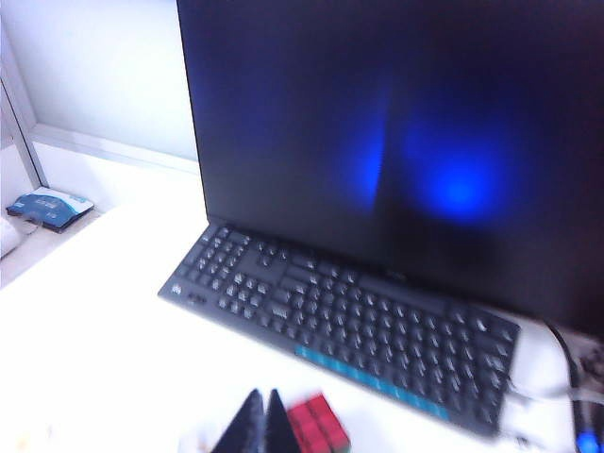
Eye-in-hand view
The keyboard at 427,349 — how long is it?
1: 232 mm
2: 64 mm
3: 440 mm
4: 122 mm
3
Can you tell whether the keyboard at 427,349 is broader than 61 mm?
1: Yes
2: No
1
